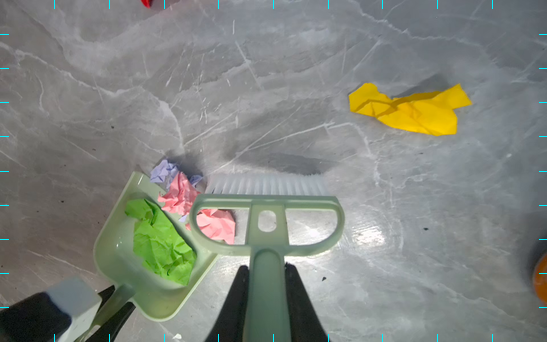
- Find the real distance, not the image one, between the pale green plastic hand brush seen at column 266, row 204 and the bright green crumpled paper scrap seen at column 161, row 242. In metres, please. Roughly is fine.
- ~0.16 meters.
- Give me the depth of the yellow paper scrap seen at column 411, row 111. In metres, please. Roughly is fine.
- ~0.15 meters.
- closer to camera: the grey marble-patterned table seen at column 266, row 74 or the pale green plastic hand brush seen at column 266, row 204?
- The pale green plastic hand brush.
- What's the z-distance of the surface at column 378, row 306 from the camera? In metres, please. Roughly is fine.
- ~0.19 meters.
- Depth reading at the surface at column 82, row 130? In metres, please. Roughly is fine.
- ~0.23 meters.
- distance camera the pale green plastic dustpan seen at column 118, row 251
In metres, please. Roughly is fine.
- ~0.24 meters.
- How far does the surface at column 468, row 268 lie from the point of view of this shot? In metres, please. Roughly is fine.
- ~0.17 meters.
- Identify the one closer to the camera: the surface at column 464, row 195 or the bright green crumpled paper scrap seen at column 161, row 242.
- The surface at column 464, row 195.
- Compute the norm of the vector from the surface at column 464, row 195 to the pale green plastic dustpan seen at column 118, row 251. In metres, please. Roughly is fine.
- ~0.37 meters.
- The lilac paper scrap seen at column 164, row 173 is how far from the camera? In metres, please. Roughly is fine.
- ~0.22 meters.
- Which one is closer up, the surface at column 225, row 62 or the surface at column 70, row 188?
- The surface at column 225, row 62.
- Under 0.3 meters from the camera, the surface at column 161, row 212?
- Yes.
